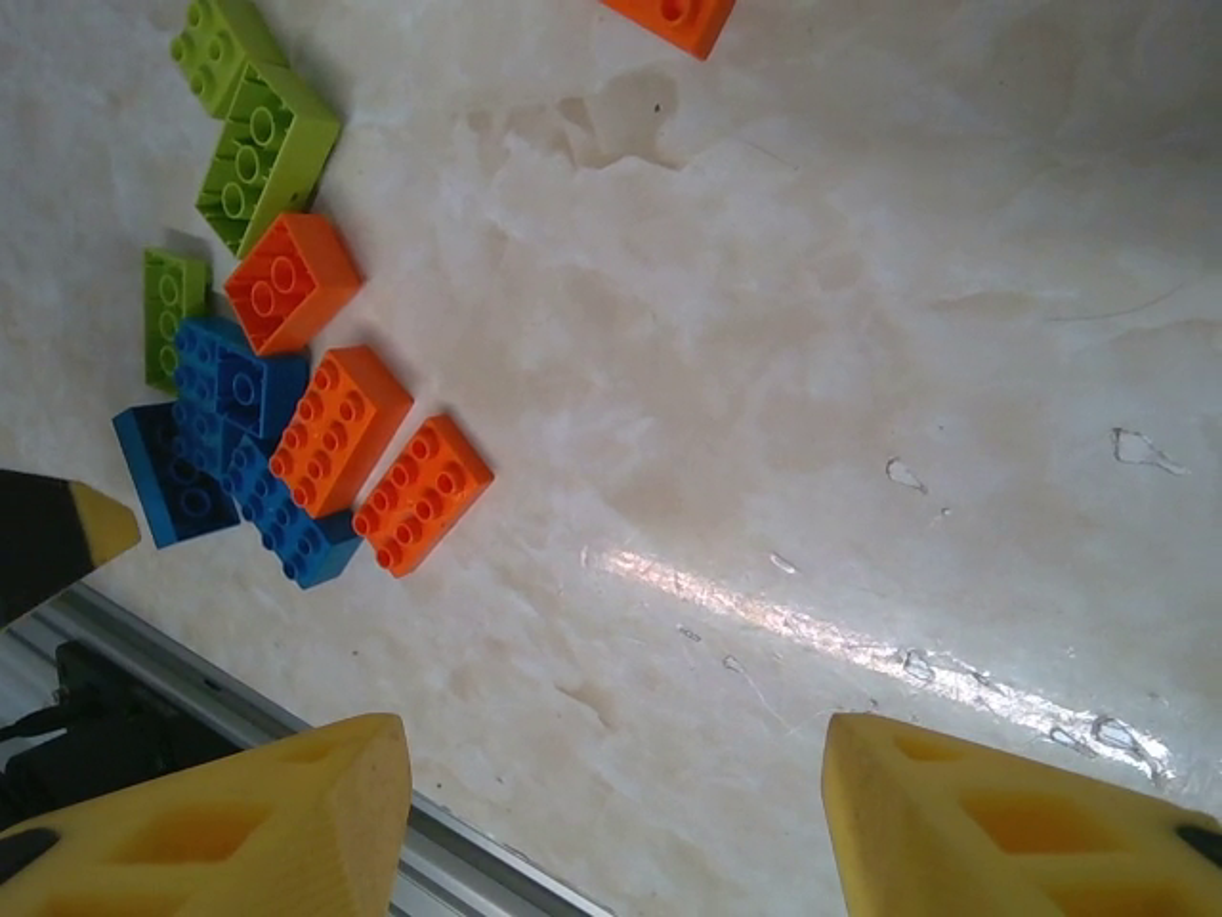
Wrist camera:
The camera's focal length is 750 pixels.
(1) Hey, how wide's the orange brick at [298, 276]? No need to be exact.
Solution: 0.04 metres
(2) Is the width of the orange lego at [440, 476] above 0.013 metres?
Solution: Yes
